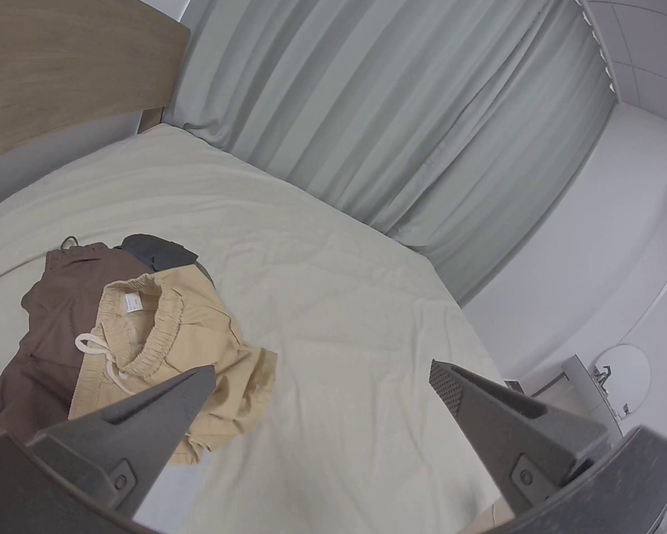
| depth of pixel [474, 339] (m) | 1.131 |
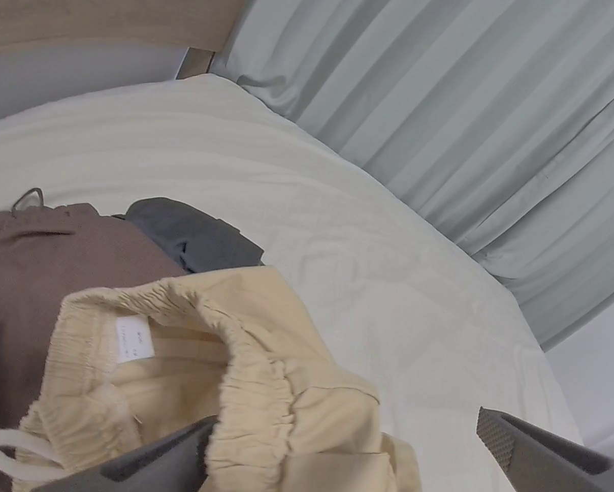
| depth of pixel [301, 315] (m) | 0.196 |
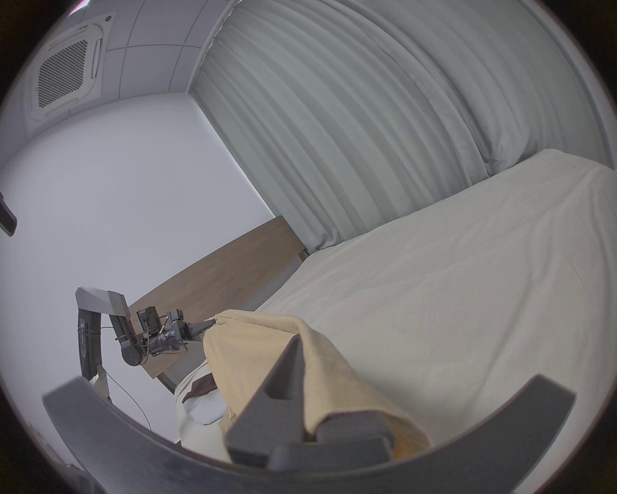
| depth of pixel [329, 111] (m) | 0.883 |
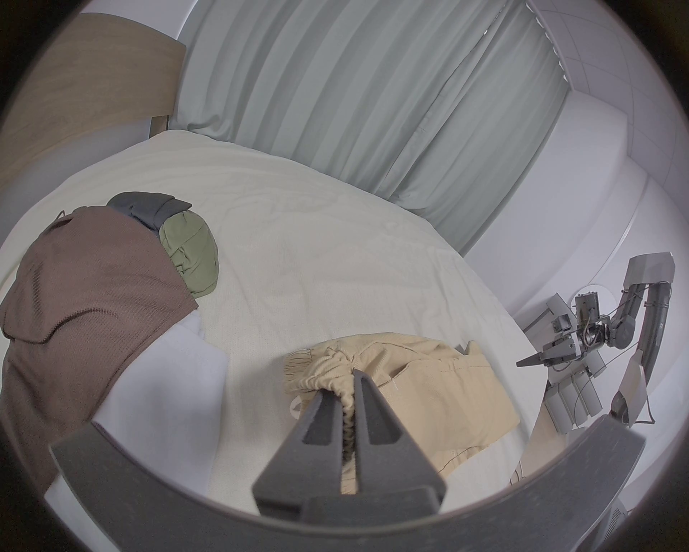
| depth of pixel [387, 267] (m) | 0.486 |
